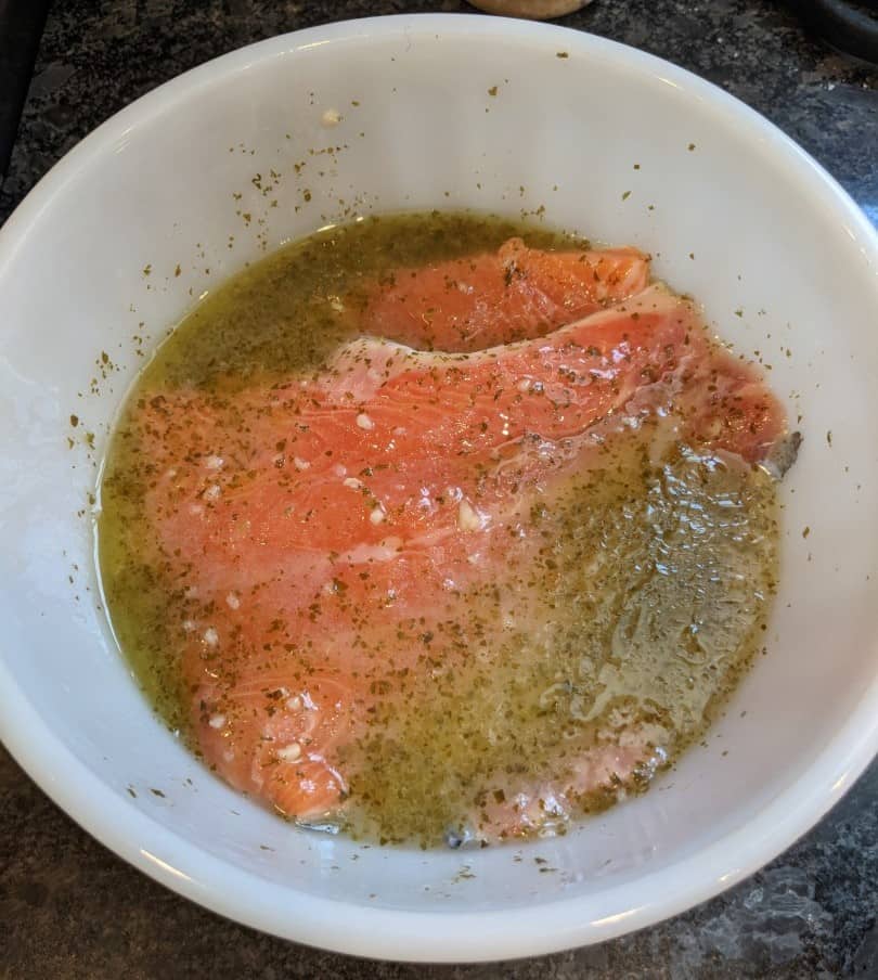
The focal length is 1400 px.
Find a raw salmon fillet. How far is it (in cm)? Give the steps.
Position in the image: (399, 525)
Edges: (188, 671), (697, 324)
Size in pixels = sqrt((697 - 188)**2 + (671 - 324)**2) = 616 px
Real size ~ 14.5 cm
Depth = focal length * real size / size in pixels = 1400 * 14.5 / 616 = 33.0 cm
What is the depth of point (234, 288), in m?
0.364
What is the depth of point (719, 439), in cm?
34.3
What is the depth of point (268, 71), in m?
0.324
